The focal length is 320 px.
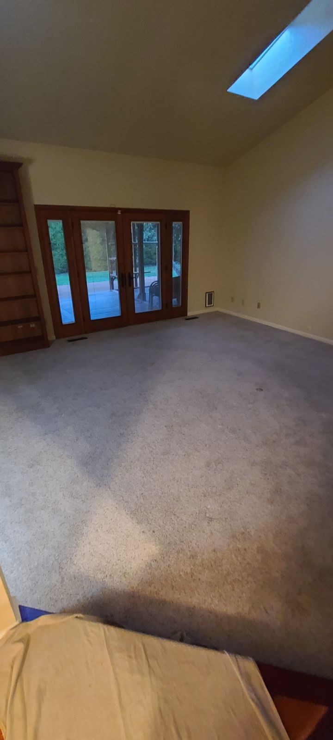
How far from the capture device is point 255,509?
6.07 feet

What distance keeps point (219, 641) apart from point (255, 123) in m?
5.68

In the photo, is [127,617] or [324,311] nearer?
[127,617]

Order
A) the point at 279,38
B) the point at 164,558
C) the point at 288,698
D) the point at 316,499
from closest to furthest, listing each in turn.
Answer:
the point at 288,698 → the point at 164,558 → the point at 316,499 → the point at 279,38

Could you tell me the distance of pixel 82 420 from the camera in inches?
109

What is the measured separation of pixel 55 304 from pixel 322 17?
176 inches

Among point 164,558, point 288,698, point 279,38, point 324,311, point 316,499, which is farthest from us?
point 324,311

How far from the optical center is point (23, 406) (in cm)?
304

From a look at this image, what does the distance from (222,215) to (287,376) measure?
160 inches

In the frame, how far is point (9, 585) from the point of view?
4.81ft

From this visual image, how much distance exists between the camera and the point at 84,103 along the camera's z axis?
3525 millimetres

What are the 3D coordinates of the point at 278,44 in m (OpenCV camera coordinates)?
(1.25, -3.65, 3.53)

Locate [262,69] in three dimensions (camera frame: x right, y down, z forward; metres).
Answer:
(1.14, -3.58, 3.76)

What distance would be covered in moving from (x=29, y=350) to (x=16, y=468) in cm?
267

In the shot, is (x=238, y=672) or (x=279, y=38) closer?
(x=238, y=672)

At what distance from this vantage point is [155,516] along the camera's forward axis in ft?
5.93

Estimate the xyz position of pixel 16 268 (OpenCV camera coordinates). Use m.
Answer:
(-2.02, -1.37, 4.25)

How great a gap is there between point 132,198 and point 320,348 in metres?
3.74

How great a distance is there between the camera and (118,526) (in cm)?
176

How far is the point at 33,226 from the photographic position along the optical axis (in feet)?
14.6

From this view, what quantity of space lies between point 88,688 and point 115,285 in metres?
5.08

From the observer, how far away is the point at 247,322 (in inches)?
229

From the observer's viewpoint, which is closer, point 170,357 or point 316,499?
point 316,499
